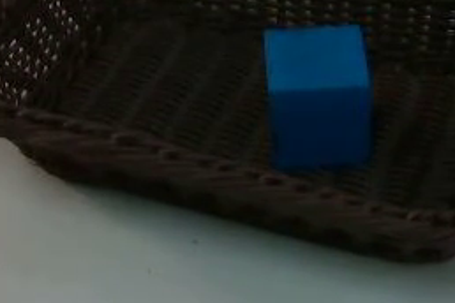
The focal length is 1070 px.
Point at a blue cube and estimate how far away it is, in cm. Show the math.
Pixel: (320, 83)
Opposite edges: (315, 28), (324, 165)
Apparent span = √((324 - 315)² + (165 - 28)²) = 137 px
True span ≈ 6.8 cm
Distance = focal length × true span / apparent span = 1070 × 6.8 / 137 = 53.1 cm
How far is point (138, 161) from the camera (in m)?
0.497
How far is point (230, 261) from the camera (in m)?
0.519
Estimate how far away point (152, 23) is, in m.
0.627
